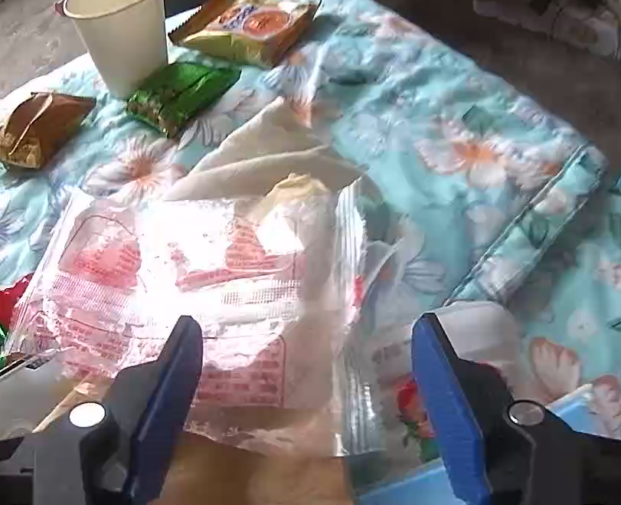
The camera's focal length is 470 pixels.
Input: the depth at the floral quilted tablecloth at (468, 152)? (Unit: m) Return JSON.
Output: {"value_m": 0.279}
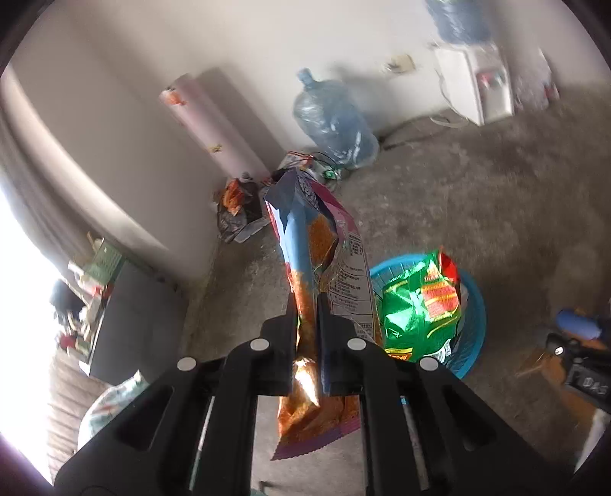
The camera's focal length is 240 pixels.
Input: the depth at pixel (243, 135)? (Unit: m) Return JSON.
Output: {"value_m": 1.155}
